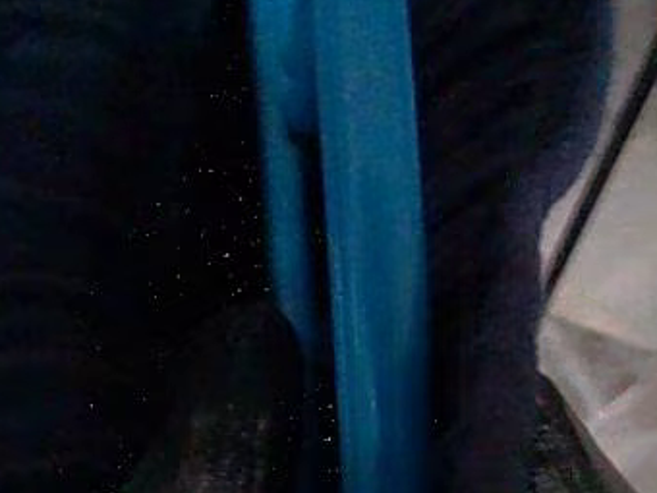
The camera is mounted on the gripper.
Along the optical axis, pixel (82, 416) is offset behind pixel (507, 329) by 27 millimeters.
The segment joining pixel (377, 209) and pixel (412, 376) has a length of 15 millimeters.
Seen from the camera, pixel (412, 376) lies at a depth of 69 millimeters.
